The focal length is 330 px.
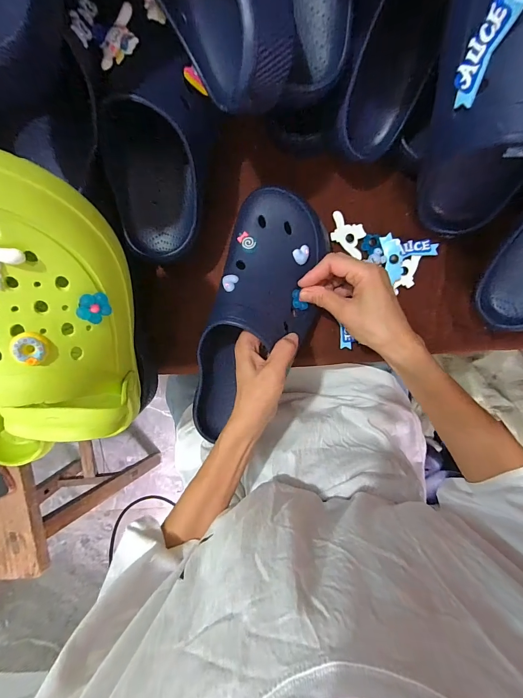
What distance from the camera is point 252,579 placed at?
9.12 inches

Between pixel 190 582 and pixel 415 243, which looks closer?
pixel 190 582

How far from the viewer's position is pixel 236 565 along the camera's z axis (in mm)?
250

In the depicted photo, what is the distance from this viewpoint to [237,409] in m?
0.34

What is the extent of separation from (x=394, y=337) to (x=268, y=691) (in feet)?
0.86

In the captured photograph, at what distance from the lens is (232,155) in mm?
393

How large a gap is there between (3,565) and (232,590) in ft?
2.31

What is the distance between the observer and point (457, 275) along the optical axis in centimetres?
41.4

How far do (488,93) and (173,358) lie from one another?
16.03 inches

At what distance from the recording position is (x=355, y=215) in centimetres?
40.6

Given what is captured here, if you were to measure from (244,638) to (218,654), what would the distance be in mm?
16

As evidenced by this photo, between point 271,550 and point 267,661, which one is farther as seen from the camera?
point 271,550

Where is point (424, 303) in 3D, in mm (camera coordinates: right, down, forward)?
(211, -59, 423)

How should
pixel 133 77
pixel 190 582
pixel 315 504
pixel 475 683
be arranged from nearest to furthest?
pixel 475 683 < pixel 190 582 < pixel 133 77 < pixel 315 504

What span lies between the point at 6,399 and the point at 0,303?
0.07 m

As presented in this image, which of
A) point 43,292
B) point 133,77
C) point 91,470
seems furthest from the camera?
point 91,470

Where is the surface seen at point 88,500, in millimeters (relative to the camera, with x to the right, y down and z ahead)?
(-422, 367, 795)

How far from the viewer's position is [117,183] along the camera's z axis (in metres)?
0.33

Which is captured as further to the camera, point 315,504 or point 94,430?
point 315,504

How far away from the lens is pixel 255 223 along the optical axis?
13.92 inches

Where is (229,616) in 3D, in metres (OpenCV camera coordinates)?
(-0.021, 0.173, 0.211)

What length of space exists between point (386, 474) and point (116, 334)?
38.0 cm

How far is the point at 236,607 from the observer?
0.706ft
